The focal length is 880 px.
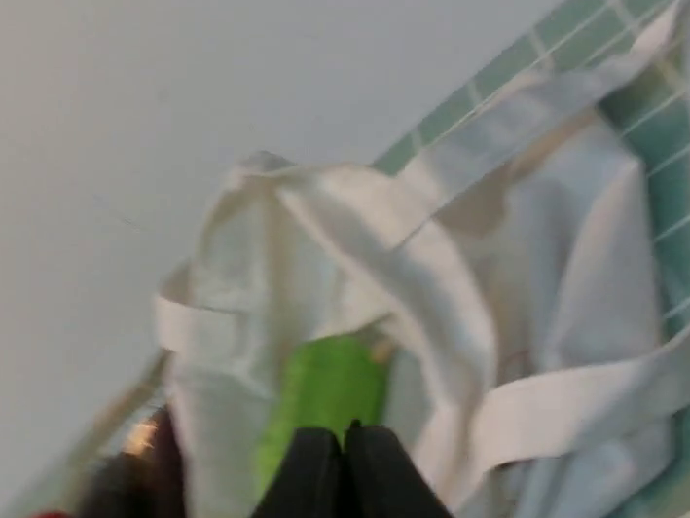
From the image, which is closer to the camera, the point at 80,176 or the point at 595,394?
the point at 595,394

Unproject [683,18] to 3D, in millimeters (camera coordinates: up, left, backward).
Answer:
(120, -169, -454)

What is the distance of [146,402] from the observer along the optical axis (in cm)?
65.7

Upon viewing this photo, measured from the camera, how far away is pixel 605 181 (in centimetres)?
39.9

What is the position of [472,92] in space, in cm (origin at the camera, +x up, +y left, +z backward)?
(10.6, -8.1, -56.7)

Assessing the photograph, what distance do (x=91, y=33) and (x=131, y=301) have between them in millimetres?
212

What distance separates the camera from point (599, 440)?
0.30 meters

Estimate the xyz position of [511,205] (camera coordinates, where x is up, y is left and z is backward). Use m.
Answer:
(0.023, -0.071, -0.382)

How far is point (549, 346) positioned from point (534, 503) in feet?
0.25

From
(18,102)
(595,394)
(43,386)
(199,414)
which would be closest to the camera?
(595,394)

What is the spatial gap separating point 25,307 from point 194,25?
0.810 ft

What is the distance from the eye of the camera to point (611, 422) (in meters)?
0.30

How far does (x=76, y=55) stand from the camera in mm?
508

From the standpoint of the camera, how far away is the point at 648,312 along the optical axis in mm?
349

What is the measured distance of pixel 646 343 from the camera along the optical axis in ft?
1.11

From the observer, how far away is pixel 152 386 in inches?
26.14

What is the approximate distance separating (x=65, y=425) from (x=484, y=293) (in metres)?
0.45

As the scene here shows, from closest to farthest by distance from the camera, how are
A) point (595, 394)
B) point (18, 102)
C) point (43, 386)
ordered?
1. point (595, 394)
2. point (18, 102)
3. point (43, 386)

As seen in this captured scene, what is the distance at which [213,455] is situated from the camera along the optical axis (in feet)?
1.34

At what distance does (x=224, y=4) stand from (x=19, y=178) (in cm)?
17.6

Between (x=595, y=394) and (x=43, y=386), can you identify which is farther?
(x=43, y=386)

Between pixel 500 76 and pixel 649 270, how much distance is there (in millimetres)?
226

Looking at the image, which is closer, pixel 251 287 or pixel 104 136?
pixel 251 287
